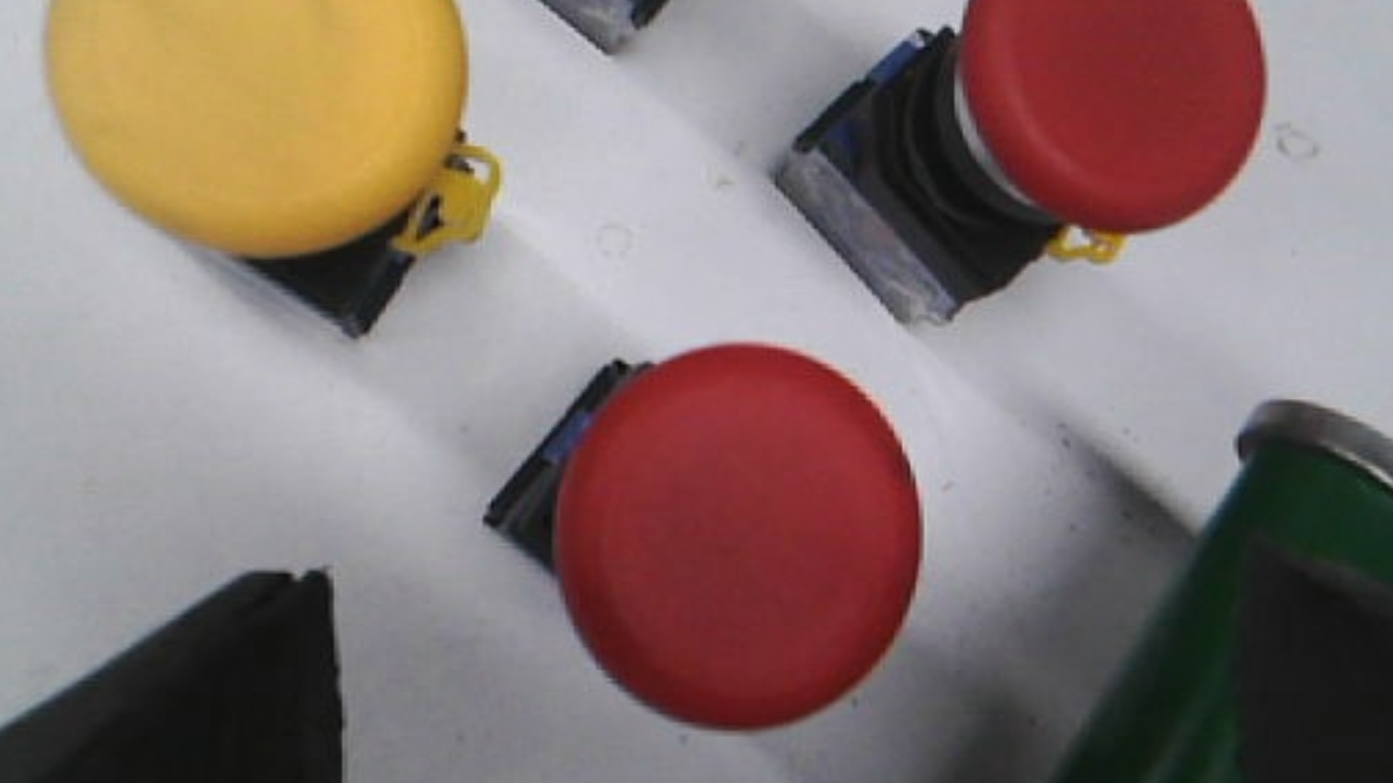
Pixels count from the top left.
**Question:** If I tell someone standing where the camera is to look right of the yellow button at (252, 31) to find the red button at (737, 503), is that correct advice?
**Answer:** yes

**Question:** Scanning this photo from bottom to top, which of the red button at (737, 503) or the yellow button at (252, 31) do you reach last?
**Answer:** the yellow button

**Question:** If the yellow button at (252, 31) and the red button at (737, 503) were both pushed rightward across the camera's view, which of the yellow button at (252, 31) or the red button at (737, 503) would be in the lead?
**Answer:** the red button

